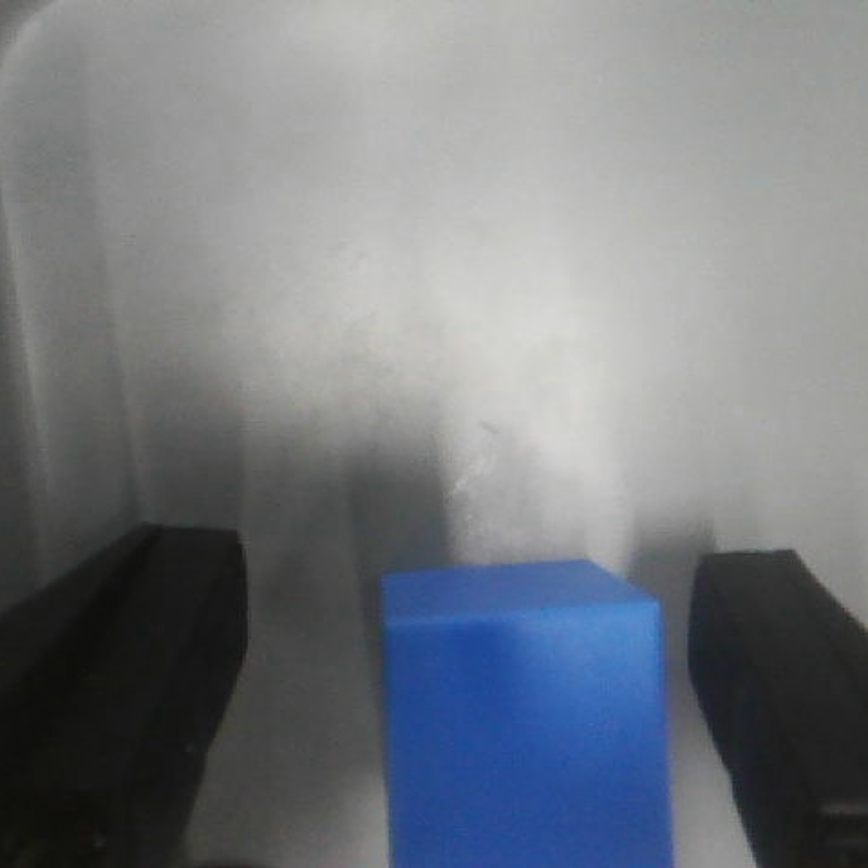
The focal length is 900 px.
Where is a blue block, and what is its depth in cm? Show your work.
Position in the image: (528, 718)
Endpoints: (389, 724), (664, 712)
Size in the image = sqrt((664 - 389)**2 + (724 - 712)**2) = 275 px
Real size ~ 3.3 cm
Depth = focal length * real size / size in the image = 900 * 3.3 / 275 = 10.8 cm
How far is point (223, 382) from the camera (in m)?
0.141
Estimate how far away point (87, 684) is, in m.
0.085
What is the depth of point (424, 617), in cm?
10.7
